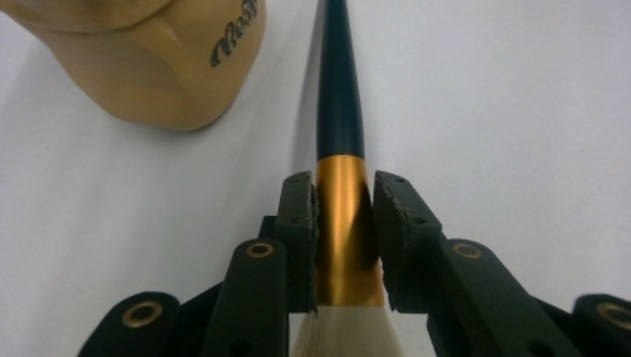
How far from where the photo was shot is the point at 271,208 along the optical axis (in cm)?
13.2

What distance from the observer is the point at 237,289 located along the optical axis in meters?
0.059

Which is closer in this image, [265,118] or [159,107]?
[159,107]

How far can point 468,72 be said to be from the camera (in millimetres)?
144

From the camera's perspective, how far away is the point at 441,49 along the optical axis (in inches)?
5.77

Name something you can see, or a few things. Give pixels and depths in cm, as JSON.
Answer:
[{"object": "brush", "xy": [338, 112], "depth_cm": 10.2}, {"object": "cup", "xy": [159, 60], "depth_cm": 9.5}]

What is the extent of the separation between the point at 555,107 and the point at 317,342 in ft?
0.465

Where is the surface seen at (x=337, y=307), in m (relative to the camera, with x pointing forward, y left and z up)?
(0.079, -0.005, -0.031)

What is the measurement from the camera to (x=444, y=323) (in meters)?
0.066

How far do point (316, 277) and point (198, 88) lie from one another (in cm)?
7.5

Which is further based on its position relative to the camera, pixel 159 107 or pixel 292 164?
pixel 292 164

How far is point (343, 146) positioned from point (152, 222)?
0.087 metres

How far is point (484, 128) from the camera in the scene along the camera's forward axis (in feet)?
0.454

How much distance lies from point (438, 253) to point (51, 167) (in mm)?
157

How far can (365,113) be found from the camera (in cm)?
14.1

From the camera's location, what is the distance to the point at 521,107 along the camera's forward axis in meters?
0.140

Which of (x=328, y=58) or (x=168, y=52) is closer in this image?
(x=168, y=52)

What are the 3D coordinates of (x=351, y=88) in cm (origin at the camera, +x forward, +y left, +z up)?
(11.0, -1.2, 3.1)
